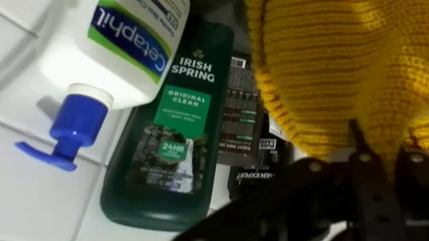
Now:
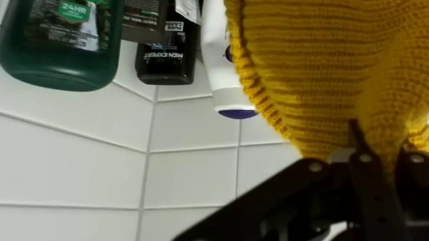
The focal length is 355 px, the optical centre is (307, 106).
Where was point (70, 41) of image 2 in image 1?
[166, 184]
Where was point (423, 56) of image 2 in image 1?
moved
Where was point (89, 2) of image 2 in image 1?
[187, 139]
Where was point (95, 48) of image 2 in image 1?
[189, 189]
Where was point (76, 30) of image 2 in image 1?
[173, 171]
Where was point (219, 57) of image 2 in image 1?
hidden
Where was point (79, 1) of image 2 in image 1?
[178, 139]
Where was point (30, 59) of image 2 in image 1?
[128, 206]
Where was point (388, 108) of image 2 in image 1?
moved
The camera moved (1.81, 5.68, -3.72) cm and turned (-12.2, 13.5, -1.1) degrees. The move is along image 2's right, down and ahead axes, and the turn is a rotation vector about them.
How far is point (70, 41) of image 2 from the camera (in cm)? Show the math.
Match in image 1: (166, 184)
Lens distortion: small
Without the rotation = (166, 184) rotated by (12.2, -13.5, 1.1) degrees = (61, 108)
Parallax in y = 108 - 41 = 67 px
Pixels from centre = 108 - 106 = 2 px
Depth = (focal length * move down - pixels from centre * move ahead) / parallax = (355 * 5.68 - 2 * (-3.72)) / 67 = (2016.4 - (-7.44)) / 67 = 2023.84 / 67 = 30.2 cm
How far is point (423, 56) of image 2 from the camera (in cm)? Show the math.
Match in image 1: it moved, so can't triangulate
Depth by eye ≈ 14.2 cm
